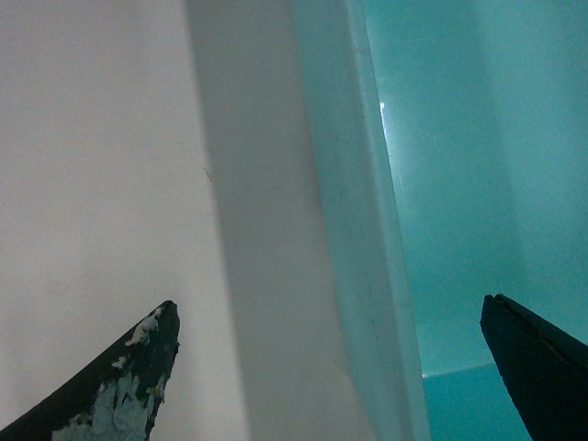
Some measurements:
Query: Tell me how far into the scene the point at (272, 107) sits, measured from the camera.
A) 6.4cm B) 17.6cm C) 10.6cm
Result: B) 17.6cm
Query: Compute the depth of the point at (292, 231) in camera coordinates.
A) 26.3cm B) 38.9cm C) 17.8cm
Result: C) 17.8cm
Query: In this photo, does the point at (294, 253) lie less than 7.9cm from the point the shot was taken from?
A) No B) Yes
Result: A) No
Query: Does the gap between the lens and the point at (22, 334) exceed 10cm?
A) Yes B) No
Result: A) Yes
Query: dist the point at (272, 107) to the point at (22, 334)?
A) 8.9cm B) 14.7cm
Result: B) 14.7cm
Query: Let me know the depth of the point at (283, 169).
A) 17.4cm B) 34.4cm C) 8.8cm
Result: A) 17.4cm
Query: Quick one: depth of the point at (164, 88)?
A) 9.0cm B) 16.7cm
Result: B) 16.7cm
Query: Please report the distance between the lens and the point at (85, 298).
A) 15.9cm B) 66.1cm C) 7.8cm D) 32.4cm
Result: A) 15.9cm
